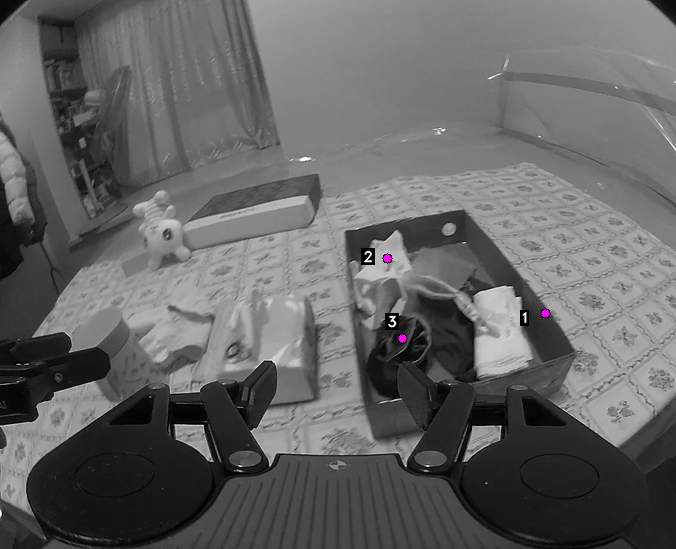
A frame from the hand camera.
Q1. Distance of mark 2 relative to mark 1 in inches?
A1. ~10.1 inches.

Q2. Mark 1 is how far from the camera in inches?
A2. ~11.6 inches.

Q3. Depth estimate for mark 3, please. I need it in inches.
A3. ~13.4 inches.

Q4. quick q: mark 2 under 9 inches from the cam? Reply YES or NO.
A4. NO.

